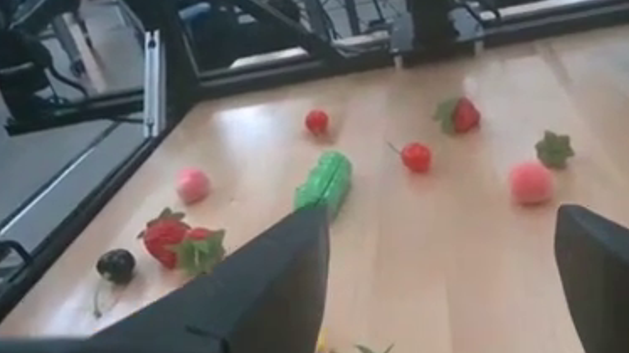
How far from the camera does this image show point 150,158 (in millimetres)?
666

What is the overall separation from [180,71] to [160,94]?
0.196 feet

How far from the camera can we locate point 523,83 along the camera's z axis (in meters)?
0.570

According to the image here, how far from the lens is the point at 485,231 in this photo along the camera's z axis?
36.9 cm

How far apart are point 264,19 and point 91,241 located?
0.375 meters

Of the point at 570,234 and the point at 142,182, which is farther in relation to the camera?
the point at 142,182

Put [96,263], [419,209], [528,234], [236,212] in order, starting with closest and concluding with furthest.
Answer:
[528,234]
[419,209]
[96,263]
[236,212]

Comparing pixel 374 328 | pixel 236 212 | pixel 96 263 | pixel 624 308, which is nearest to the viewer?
pixel 624 308

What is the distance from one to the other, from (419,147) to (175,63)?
0.457 m

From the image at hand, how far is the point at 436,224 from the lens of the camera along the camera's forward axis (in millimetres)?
392

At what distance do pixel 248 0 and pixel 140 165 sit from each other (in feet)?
0.856

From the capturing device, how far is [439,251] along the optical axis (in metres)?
0.364

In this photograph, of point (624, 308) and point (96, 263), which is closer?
point (624, 308)

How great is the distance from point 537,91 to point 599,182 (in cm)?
19.2

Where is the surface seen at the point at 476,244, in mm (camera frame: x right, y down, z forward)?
(110, 46, 360)

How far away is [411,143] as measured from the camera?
1.698 ft

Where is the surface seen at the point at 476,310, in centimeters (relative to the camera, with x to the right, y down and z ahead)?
(9.5, 7.8, 30.9)

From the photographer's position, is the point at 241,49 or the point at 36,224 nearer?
the point at 36,224

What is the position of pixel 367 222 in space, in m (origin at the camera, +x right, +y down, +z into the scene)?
(0.042, 0.035, 0.420)

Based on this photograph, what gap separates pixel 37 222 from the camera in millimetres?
576

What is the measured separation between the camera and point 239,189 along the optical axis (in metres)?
0.531

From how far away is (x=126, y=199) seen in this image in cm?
58.3

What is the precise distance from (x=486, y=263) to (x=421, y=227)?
6.5cm
